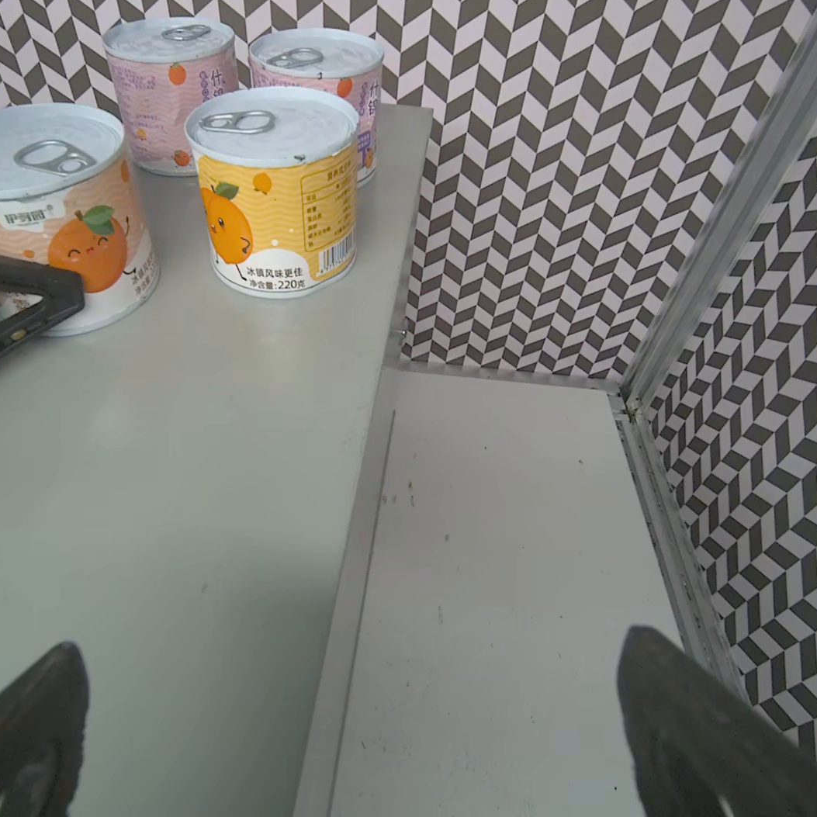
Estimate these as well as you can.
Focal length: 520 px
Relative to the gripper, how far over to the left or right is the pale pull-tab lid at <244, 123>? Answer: Approximately 3.6 centimetres to the left.
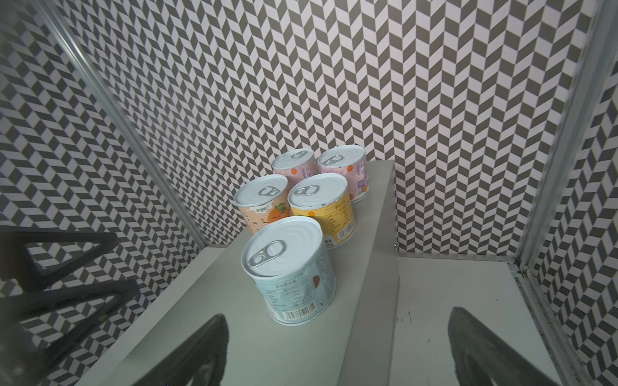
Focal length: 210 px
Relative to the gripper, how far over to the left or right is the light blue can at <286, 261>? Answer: Approximately 3.4 centimetres to the left.
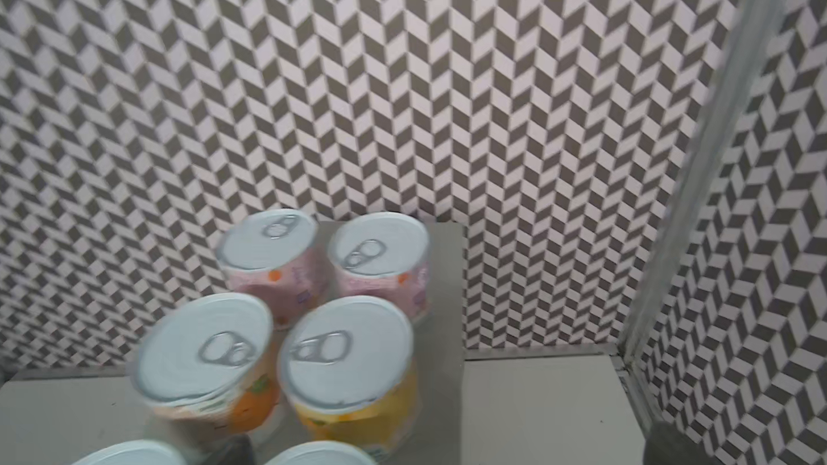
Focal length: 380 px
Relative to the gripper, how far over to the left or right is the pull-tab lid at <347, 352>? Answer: Approximately 4.9 centimetres to the left.
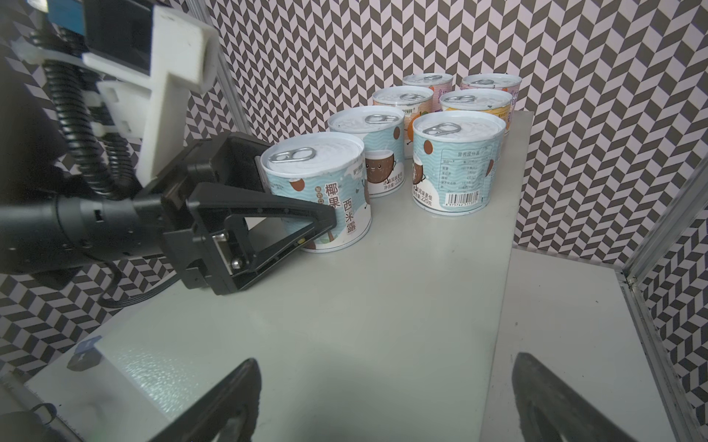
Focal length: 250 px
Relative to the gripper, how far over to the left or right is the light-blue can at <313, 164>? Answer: Approximately 4.2 centimetres to the left.
